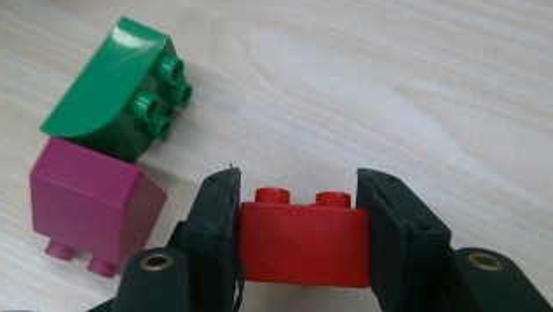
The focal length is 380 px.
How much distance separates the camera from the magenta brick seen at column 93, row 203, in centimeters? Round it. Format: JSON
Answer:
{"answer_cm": 11}
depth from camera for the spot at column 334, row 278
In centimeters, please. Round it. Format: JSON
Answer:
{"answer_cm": 9}
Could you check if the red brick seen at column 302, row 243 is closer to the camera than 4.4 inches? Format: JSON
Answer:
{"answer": true}
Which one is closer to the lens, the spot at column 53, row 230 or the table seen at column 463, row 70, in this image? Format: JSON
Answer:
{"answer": "spot at column 53, row 230"}
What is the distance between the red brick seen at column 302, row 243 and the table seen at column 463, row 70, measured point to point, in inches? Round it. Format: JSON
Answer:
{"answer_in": 5}
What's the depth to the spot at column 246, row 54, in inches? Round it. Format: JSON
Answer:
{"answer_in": 6}
